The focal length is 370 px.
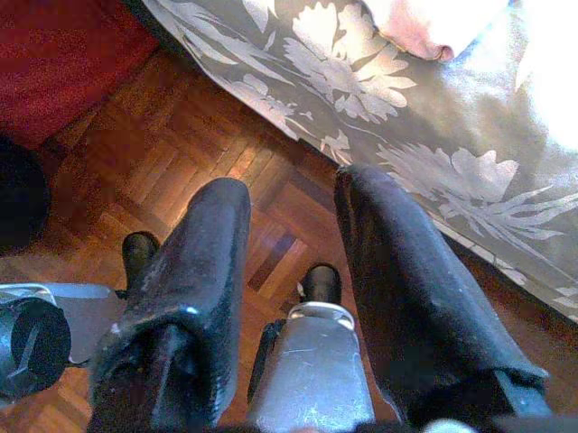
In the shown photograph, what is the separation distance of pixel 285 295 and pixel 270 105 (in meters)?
0.368

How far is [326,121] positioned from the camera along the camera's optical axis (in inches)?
15.63

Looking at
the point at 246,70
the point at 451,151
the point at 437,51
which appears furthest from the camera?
the point at 246,70

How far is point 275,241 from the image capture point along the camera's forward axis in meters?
0.677

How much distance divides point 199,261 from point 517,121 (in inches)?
10.00

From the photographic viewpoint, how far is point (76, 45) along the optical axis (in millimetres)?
555

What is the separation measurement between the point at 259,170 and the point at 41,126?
15.52 inches

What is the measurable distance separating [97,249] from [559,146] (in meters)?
0.735

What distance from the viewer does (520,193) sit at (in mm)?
276

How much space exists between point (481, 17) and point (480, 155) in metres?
0.097

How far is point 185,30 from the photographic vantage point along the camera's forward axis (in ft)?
1.299

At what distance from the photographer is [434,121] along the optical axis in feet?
0.877

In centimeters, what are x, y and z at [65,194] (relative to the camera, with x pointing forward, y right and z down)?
(71.2, -43.9, -3.9)

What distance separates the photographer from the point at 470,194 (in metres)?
0.324

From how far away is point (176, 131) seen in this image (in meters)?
0.689

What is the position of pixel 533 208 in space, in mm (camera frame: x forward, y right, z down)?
(283, 198, -4)

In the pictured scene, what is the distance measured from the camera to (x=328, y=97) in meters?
0.335

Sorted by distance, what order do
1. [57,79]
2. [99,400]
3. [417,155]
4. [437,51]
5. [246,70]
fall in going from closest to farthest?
[99,400] < [437,51] < [417,155] < [246,70] < [57,79]

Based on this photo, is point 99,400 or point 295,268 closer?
point 99,400

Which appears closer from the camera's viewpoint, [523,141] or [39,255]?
[523,141]

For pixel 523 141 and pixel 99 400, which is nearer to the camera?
pixel 99 400

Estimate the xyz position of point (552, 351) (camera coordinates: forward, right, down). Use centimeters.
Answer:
(62.4, 47.0, 24.2)

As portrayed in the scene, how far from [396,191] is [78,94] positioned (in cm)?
70.8
